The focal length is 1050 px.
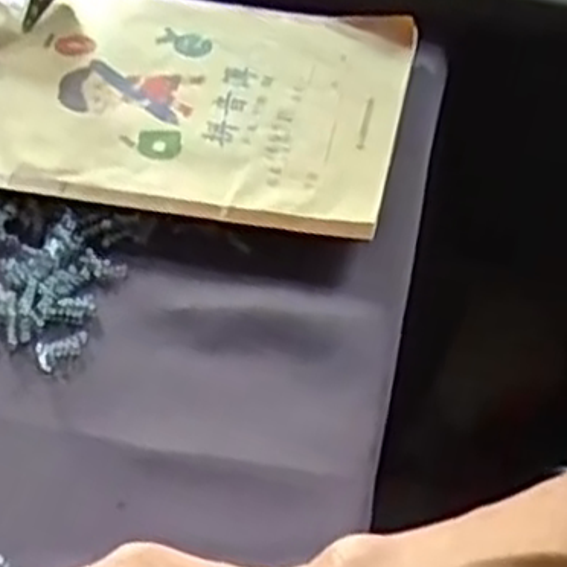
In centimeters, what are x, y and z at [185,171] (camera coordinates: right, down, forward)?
(-4.3, -4.9, 47.1)

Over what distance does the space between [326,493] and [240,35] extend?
249mm

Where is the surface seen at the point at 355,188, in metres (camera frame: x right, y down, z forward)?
(0.031, -0.041, 0.453)

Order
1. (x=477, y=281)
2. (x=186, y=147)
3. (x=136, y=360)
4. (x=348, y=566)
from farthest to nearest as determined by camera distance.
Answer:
(x=477, y=281) → (x=186, y=147) → (x=136, y=360) → (x=348, y=566)

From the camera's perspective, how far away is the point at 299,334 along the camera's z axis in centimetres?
42.9

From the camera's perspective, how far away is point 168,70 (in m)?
0.513

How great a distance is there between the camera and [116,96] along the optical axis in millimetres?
501

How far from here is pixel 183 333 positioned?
42.8cm

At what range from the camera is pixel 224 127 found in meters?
0.490

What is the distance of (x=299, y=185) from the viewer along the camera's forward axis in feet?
1.521

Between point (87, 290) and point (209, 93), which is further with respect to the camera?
point (209, 93)

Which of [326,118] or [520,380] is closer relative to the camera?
[326,118]

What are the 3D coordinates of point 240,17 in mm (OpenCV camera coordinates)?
(-21, -133, 533)

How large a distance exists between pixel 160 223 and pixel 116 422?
98 mm

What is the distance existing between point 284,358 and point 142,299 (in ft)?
0.212

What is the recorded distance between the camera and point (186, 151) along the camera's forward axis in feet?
1.574

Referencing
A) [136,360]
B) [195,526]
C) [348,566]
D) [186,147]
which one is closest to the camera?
[348,566]

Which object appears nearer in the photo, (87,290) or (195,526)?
(195,526)

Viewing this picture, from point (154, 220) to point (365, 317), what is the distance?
0.101m

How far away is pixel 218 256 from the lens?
1.484ft

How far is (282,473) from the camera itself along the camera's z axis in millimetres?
382

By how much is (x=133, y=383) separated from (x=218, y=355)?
0.035m

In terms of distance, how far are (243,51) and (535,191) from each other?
0.767ft
